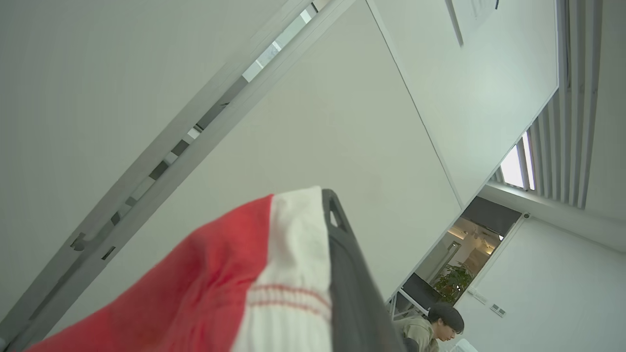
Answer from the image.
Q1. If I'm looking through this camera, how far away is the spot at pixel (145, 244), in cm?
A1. 50.8 cm

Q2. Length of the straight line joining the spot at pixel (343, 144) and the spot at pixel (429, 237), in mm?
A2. 692 mm

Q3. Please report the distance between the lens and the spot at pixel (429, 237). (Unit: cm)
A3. 107.0 cm

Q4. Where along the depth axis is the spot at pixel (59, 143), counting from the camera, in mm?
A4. 380 mm

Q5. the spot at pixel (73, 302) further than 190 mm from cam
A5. yep

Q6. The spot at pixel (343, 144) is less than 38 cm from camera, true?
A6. nope

